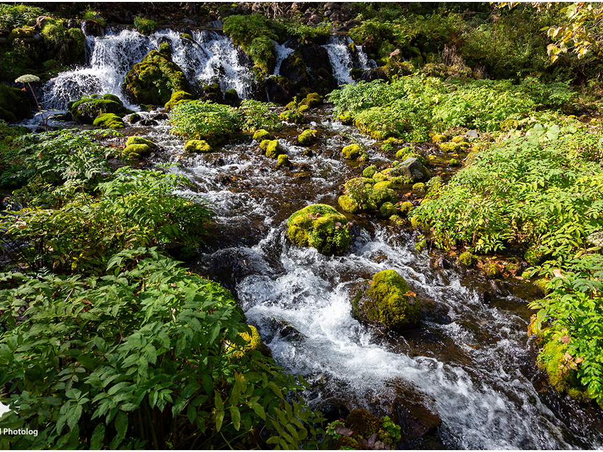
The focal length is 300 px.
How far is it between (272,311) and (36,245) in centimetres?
314

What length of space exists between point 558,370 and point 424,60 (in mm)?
22398

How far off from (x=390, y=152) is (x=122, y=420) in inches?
414

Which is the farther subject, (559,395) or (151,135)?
(151,135)

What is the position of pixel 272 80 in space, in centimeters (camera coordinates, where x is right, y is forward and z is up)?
(-165, 1710, 831)

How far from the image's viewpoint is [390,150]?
1060cm

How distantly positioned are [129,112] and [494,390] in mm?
16125

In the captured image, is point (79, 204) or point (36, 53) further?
point (36, 53)

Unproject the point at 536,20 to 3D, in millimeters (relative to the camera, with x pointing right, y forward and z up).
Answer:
(13841, 18216, 12160)

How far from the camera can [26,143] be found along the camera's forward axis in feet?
18.6

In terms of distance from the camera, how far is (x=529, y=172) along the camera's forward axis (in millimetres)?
5158

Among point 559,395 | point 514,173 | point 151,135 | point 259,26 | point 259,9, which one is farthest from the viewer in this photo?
point 259,9

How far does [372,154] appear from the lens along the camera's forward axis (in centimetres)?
1046

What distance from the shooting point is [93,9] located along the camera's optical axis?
64.6 ft

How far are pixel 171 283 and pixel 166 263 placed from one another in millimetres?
280

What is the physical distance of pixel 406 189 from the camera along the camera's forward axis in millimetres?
8012

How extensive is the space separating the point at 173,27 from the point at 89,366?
23.0 meters

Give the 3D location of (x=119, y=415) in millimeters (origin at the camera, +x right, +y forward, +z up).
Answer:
(-935, 1514, -968)

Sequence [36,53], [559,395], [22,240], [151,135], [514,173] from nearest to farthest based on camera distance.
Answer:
[559,395]
[22,240]
[514,173]
[151,135]
[36,53]

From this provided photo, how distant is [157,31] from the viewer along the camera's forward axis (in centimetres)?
1836

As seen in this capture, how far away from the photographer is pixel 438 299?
488cm

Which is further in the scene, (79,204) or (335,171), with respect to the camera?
(335,171)

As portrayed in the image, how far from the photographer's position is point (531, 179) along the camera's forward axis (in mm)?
4891
